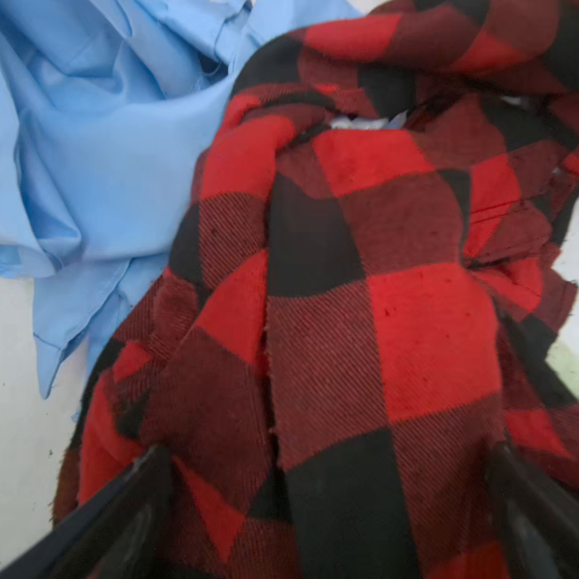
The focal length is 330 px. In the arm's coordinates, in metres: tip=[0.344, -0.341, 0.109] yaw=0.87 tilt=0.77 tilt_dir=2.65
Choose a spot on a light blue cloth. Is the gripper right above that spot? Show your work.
Light blue cloth: at (50, 107)
Where the gripper would land: (329, 467)
Gap right in the picture ≈ -0.141 m
Gap up in the picture ≈ 0.145 m
Picture right, in the arm's axes = (cos(yaw), sin(yaw)) = (cos(0.87), sin(0.87)) = (0.645, 0.764)
Picture up, in the arm's axes = (-sin(yaw), cos(yaw)) = (-0.764, 0.645)
Move = gap right * picture right + gap up * picture up = -0.141 * (0.645, 0.764) + 0.145 * (-0.764, 0.645) = (-0.202, -0.014) m
Goal = tip + move = (0.344, -0.341) + (-0.202, -0.014) = (0.142, -0.355) m
Length of the move = sqrt((-0.202)^2 + (-0.014)^2) = 0.202 m
Lined up (within 0.02 m)? 0.202 >= 0.02, so no
